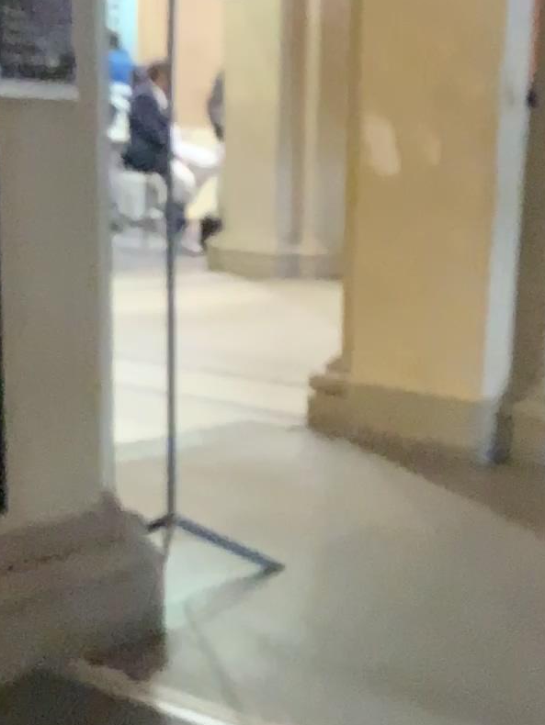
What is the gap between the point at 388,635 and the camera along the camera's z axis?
3319 mm

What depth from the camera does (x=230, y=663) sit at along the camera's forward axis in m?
3.13

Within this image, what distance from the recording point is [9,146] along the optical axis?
9.89 feet

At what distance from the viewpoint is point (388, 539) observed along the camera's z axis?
4080 mm

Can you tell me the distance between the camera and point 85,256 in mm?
3192

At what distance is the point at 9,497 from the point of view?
313 centimetres

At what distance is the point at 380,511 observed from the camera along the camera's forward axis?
4.36 meters
